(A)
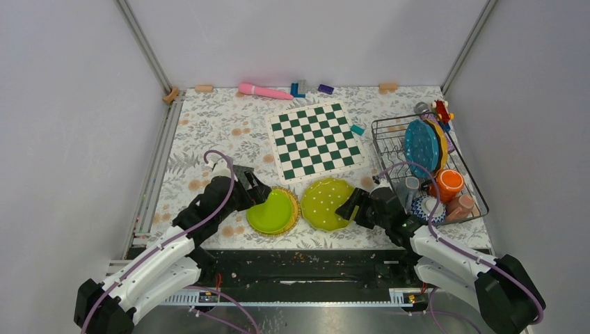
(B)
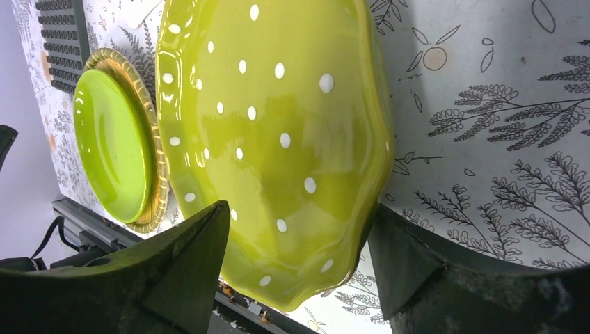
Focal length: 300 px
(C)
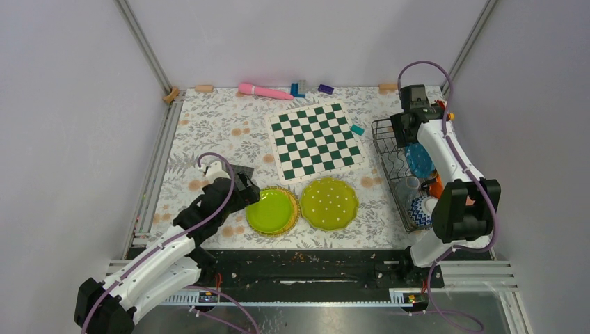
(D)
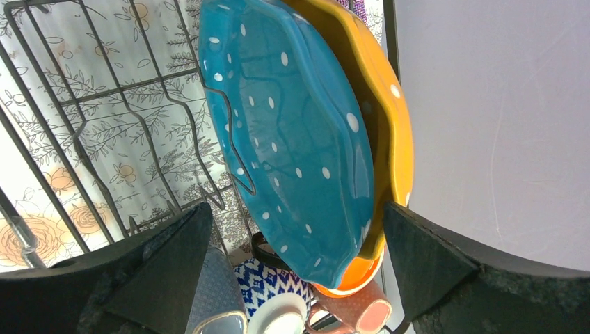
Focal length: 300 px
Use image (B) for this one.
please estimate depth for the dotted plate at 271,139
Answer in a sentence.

The depth is 16.3 centimetres.

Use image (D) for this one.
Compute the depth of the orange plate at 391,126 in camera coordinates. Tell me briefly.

Roughly 13.1 centimetres from the viewpoint.

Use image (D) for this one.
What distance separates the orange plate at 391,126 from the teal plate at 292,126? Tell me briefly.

Close to 6.4 centimetres.

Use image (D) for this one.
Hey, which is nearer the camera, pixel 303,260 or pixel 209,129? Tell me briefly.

Pixel 303,260, it seems.

